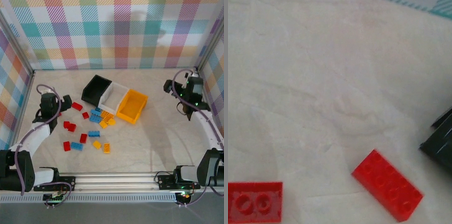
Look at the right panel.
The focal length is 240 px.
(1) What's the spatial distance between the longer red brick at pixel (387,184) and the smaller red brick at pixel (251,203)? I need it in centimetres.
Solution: 12.4
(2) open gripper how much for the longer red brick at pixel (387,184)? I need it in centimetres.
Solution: 3.4
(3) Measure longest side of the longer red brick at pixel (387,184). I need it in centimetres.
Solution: 6.4
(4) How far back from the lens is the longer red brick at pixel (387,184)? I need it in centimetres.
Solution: 23.0
